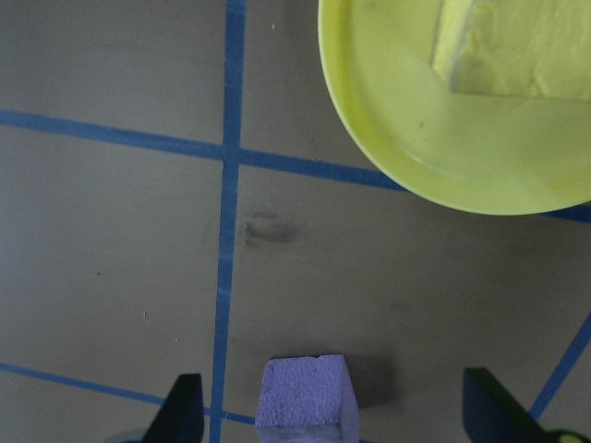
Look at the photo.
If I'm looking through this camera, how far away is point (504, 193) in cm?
22.1

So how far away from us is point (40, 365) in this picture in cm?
36.6

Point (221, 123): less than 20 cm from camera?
No.

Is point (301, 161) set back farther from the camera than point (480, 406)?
Yes.

